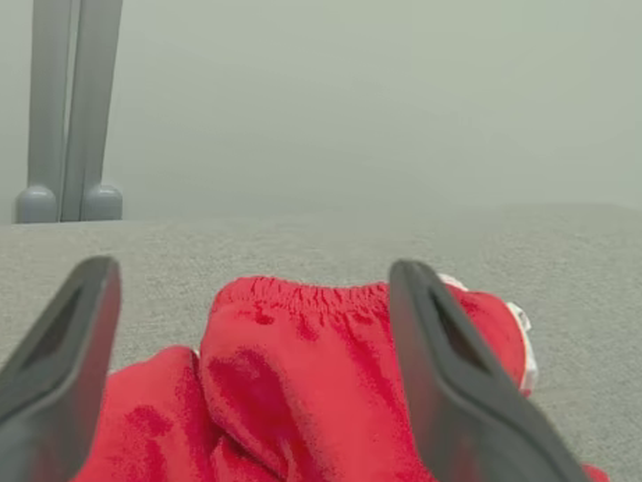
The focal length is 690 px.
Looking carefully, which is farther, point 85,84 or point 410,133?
point 410,133

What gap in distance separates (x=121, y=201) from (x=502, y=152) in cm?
50.9

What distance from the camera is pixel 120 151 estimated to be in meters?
0.676

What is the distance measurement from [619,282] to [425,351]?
44.9cm

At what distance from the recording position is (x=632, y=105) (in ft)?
3.307

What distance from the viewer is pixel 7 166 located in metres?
0.626

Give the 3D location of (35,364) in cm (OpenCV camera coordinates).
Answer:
(-3.4, 1.5, 7.8)

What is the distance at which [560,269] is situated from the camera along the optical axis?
48.6 cm

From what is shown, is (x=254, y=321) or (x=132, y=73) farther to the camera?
(x=132, y=73)

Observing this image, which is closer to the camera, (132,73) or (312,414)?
(312,414)

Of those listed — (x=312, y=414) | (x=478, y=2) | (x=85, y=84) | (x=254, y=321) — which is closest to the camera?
(x=312, y=414)

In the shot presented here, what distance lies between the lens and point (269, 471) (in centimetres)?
19.8

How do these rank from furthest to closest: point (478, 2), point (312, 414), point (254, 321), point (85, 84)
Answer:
1. point (478, 2)
2. point (85, 84)
3. point (254, 321)
4. point (312, 414)

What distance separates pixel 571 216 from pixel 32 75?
1.605 ft

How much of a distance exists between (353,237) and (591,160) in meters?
0.696

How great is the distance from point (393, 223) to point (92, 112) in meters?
0.329

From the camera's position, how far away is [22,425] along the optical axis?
69 mm

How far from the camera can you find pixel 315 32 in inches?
27.94

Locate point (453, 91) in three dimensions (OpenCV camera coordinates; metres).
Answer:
(0.156, -0.179, 0.841)

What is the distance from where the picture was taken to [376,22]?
73.7 centimetres

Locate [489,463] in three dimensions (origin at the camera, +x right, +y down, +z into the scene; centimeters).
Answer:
(1.8, 2.4, 7.5)

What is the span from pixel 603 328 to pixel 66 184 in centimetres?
50.1

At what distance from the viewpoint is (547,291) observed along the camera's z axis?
45.1 cm
